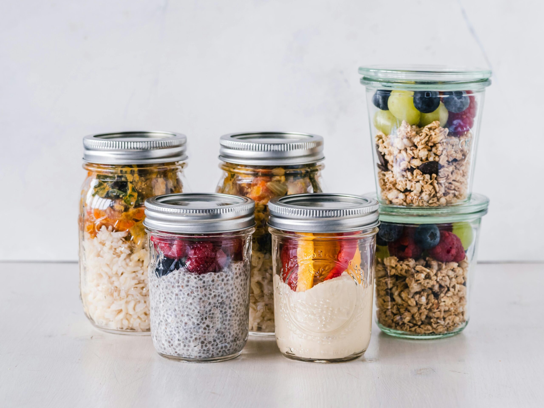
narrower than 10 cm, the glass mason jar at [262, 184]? yes
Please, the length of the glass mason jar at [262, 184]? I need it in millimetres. 141 mm.
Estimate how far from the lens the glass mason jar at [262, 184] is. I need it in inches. Estimated at 27.4 in.
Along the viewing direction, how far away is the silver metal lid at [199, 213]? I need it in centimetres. Looks like 64.2 cm.
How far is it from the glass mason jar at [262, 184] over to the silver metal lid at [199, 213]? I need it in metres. About 0.070 m apart.
